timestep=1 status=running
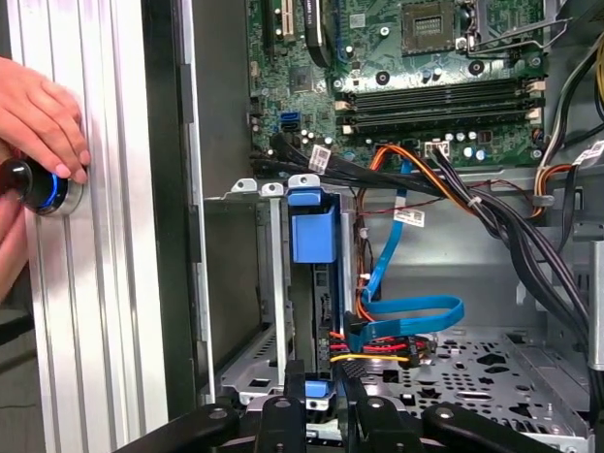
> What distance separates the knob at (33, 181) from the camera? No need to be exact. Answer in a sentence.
Looking through the camera, the knob at (33, 181) is about 381 millimetres away.
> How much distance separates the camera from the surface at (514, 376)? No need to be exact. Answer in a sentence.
The distance between the lens and the surface at (514, 376) is 264 millimetres.
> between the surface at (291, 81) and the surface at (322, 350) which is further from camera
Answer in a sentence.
Between the surface at (291, 81) and the surface at (322, 350), the more distant from the lens is the surface at (291, 81).
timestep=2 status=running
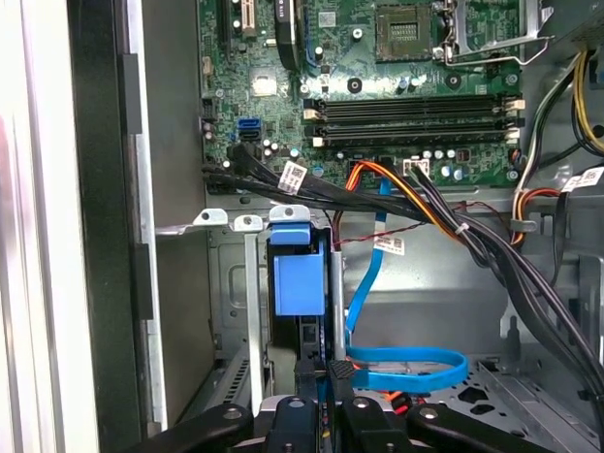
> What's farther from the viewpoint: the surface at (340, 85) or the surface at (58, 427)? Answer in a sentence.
From the camera's viewpoint, the farther of the surface at (340, 85) and the surface at (58, 427) is the surface at (58, 427).
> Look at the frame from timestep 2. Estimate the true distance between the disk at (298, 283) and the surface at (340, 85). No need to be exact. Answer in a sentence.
The distance from the disk at (298, 283) to the surface at (340, 85) is 191 millimetres.
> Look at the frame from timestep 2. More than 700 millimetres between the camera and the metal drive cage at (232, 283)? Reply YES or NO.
NO.
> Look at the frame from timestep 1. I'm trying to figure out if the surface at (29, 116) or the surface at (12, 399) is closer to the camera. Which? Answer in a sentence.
Between the surface at (12, 399) and the surface at (29, 116), the nearer to the camera turns out to be the surface at (29, 116).
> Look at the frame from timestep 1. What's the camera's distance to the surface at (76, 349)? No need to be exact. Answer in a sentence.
The estimated depth of the surface at (76, 349) from the camera is 441 millimetres.
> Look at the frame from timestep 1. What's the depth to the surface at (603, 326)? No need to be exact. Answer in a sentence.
The picture puts the surface at (603, 326) at a depth of 177 millimetres.
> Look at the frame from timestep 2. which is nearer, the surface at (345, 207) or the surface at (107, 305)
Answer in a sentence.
Between the surface at (345, 207) and the surface at (107, 305), the one more in the foreground is the surface at (107, 305).
